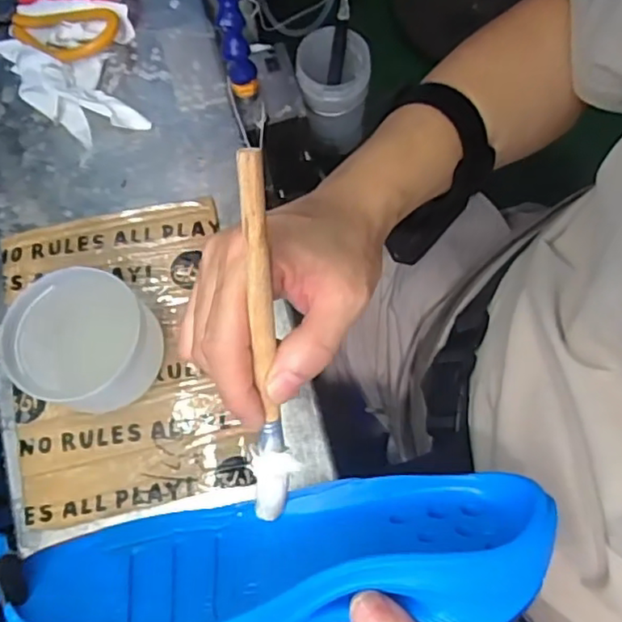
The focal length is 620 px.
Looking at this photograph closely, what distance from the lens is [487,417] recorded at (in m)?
0.381

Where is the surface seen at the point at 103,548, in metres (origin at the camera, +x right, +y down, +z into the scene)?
(-0.097, 0.111, 0.288)

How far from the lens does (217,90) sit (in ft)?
1.803

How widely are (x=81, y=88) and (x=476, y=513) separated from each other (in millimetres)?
475

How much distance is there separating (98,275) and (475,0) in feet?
4.863

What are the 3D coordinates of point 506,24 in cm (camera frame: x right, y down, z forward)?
(12.0, -17.5, 37.8)

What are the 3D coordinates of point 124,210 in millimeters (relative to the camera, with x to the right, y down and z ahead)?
(-153, -83, 508)

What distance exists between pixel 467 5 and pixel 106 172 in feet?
4.444

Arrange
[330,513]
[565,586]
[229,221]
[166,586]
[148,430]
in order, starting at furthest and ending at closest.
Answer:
[229,221] → [148,430] → [565,586] → [330,513] → [166,586]

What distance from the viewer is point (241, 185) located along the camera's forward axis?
0.239 m

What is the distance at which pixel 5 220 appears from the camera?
52.4 cm

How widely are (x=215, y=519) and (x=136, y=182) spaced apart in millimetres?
318

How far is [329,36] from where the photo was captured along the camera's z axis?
2.086 feet

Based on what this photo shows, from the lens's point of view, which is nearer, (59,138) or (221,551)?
(221,551)

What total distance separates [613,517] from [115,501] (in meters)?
0.327

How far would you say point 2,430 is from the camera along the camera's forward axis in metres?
0.475

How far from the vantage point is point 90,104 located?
0.531m

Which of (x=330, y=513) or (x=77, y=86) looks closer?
(x=330, y=513)

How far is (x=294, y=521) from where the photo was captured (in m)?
0.311

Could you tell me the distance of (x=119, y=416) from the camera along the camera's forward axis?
461mm

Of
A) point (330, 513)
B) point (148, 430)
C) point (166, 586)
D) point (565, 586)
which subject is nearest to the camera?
point (166, 586)

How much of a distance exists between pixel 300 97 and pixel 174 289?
0.254 meters

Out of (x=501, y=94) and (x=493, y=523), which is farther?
(x=501, y=94)
